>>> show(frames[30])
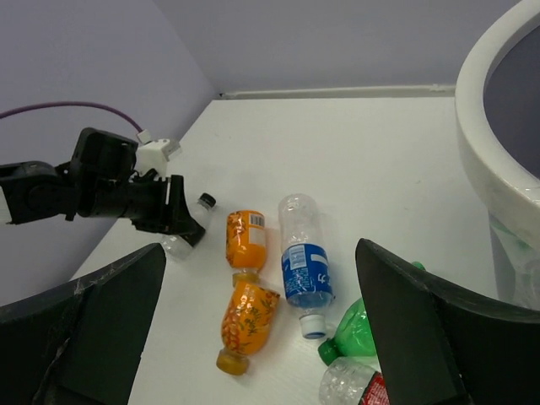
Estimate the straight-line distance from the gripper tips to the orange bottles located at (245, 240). approx 354 mm
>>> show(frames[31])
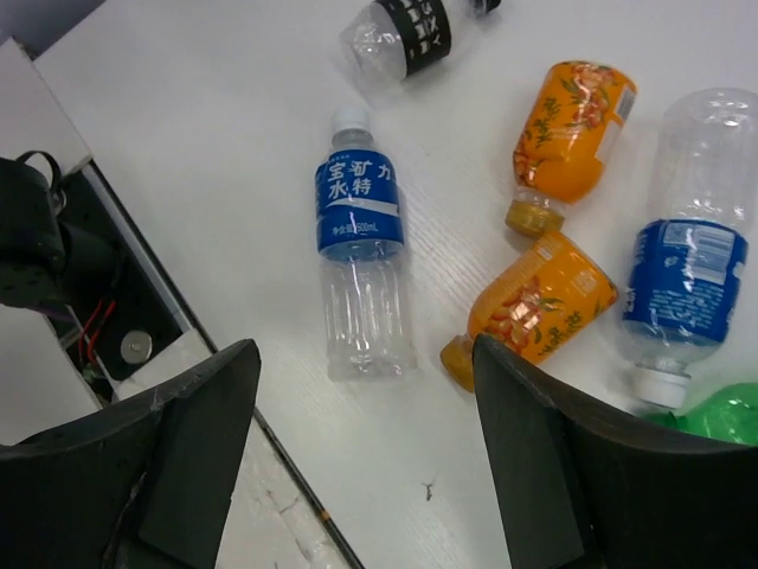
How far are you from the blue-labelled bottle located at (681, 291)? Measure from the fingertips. Something like 228 mm.
